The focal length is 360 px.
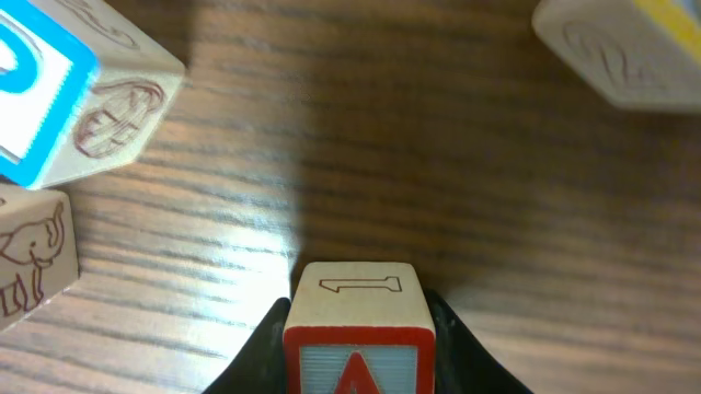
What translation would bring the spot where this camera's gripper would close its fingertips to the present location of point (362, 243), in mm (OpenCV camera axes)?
(4, -22, 1)

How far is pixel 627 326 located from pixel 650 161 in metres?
0.047

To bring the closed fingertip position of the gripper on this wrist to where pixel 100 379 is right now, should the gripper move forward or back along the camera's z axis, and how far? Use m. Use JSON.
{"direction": "forward", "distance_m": 0.019}

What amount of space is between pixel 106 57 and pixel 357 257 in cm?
7.0

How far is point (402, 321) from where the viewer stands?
0.071 meters

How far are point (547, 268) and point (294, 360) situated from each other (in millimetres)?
70

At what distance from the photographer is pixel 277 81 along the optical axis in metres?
0.086

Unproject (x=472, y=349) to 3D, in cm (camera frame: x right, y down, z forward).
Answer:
(2.3, 2.8, 6.4)

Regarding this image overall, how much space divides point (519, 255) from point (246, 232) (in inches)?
2.89

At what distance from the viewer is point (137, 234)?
0.099 meters

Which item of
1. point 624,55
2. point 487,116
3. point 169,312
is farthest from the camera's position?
point 169,312

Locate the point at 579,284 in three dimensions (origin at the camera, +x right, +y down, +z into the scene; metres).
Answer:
(0.063, 0.024, 0.095)

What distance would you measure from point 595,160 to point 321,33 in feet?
0.240

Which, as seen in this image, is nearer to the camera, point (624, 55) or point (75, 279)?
point (624, 55)

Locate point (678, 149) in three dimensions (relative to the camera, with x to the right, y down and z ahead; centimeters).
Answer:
(8.0, -1.1, 8.5)

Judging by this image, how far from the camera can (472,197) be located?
9.1cm

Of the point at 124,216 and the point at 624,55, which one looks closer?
the point at 624,55

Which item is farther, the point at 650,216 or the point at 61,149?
the point at 650,216

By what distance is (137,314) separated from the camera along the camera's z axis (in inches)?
4.19

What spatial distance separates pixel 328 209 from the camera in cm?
9.4

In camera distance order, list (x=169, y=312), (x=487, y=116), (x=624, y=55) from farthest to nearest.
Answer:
(x=169, y=312), (x=487, y=116), (x=624, y=55)

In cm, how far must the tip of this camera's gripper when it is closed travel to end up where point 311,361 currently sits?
2.5

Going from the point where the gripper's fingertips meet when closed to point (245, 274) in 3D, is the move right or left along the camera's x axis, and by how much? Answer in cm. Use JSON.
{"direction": "left", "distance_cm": 2.8}

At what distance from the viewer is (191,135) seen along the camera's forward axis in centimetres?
9.1

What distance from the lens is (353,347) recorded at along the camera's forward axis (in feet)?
0.230

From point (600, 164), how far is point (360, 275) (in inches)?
2.57

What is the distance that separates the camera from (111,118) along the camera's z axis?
70 mm
